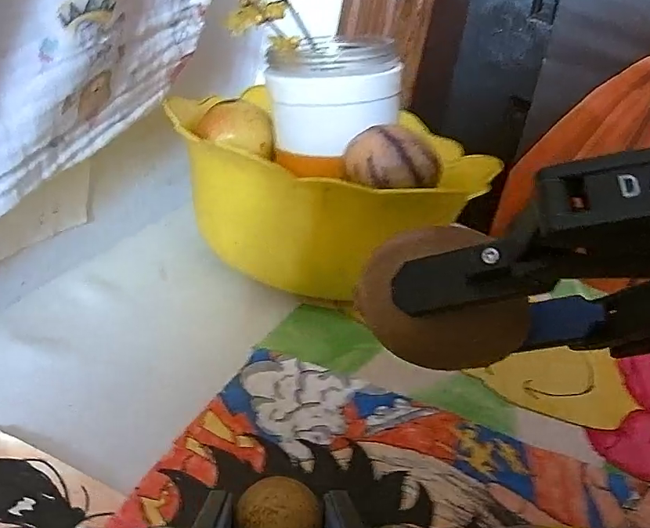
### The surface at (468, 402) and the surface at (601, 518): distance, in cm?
It's about 9.8cm.

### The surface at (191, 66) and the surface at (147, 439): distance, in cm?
It's about 25.8cm.

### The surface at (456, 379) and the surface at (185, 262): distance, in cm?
It's about 19.0cm.

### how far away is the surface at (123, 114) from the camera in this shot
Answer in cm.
32.2cm from the camera.

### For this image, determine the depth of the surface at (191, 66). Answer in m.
Depth: 0.380m.

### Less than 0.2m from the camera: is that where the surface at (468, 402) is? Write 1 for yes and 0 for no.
0

